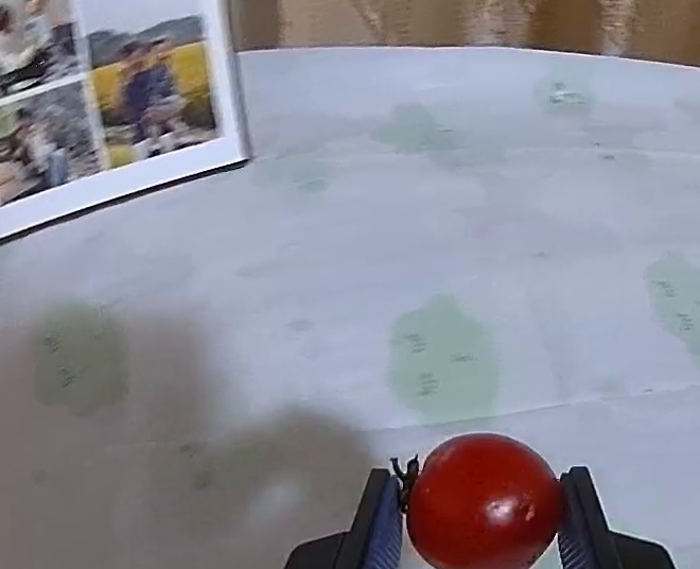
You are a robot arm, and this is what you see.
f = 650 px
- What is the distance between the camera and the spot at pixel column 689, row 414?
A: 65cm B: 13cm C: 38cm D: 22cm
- D
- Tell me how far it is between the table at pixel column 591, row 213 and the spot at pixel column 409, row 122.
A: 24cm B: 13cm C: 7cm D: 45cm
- B
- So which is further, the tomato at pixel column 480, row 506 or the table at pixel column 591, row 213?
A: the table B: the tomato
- A
